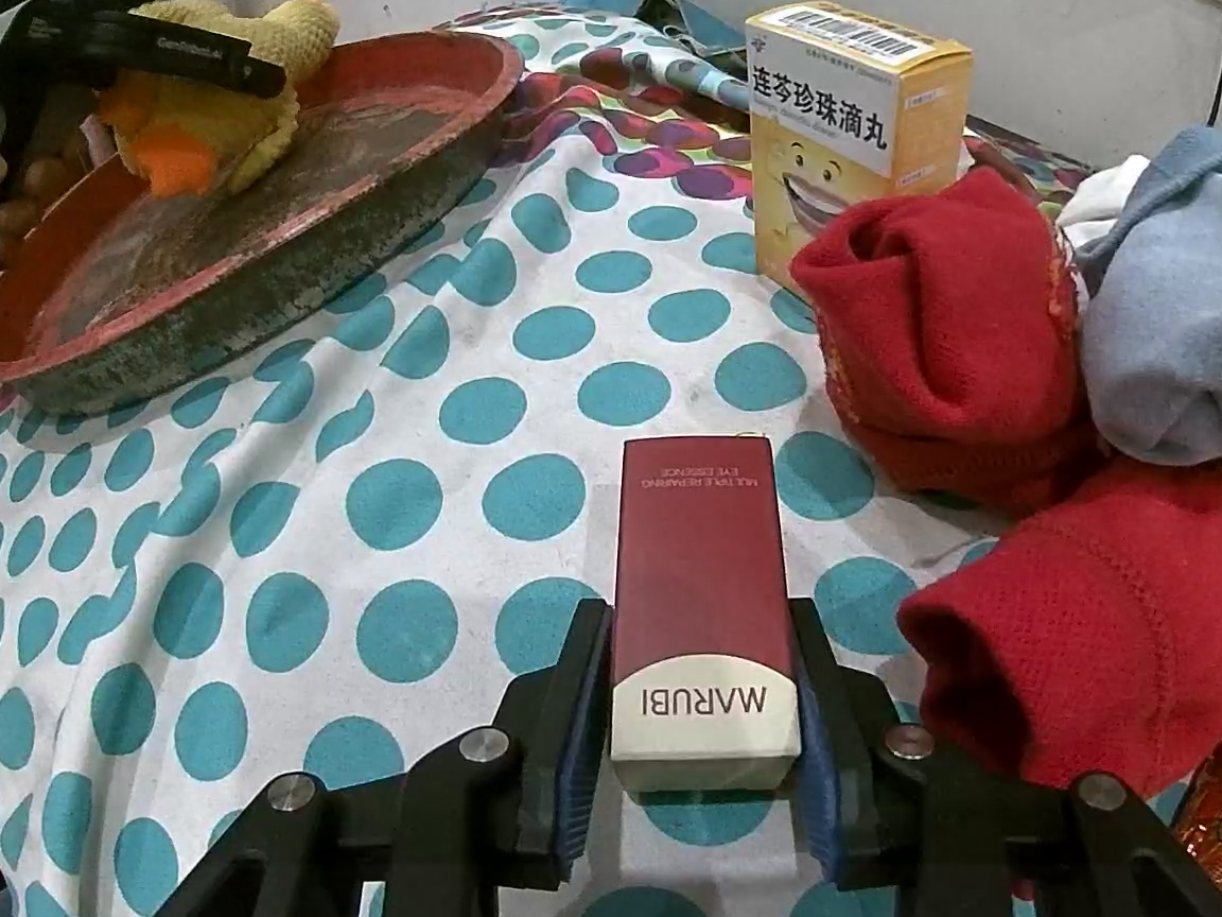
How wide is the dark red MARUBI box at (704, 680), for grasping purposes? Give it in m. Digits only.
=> 0.028
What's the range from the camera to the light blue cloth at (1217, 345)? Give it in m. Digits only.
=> 0.077
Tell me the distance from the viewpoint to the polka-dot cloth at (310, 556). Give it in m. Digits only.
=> 0.139
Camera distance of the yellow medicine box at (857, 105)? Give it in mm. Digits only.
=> 131
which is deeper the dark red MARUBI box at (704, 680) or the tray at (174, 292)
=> tray
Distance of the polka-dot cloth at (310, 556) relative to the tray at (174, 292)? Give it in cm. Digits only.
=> 10.2
